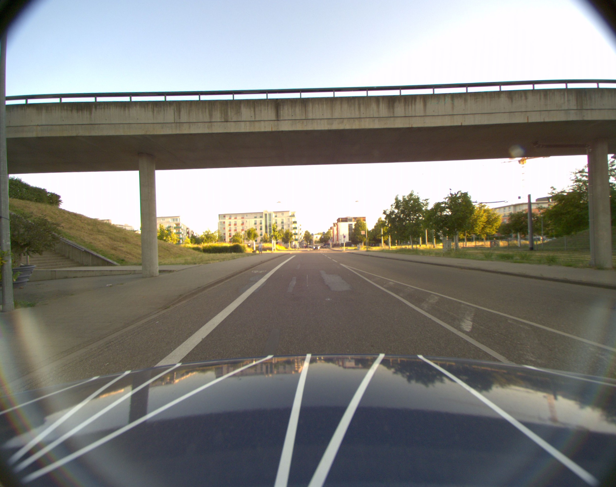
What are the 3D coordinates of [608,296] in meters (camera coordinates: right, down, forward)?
(8.62, 1.45, 6.23)

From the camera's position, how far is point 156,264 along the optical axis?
9947 mm

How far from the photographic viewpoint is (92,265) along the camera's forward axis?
1438 centimetres

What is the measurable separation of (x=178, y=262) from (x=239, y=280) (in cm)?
1063

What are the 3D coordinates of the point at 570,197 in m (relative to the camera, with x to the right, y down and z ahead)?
(25.83, -4.75, 21.39)

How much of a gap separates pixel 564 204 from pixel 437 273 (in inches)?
916

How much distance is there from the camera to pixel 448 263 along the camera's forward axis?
14867 millimetres

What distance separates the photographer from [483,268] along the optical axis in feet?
38.9

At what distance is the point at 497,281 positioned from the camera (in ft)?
28.9

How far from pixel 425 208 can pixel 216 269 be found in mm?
26721

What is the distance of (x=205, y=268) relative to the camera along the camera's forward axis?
13584 millimetres

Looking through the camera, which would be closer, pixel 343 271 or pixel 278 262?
pixel 343 271

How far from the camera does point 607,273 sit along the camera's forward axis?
9.01m

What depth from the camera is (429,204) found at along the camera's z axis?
84.2 feet

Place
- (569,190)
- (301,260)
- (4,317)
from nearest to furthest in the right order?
(4,317)
(301,260)
(569,190)

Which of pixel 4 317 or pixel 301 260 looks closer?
pixel 4 317

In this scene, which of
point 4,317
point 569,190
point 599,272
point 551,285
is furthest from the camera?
point 569,190

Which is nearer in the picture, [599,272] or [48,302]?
[48,302]

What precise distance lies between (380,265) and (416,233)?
13.6 metres

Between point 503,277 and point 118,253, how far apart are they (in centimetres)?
2453

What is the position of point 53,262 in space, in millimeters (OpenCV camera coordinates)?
(-15680, 1014, 13280)

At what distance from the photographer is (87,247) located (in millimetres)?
15357

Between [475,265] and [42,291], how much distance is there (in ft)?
67.4
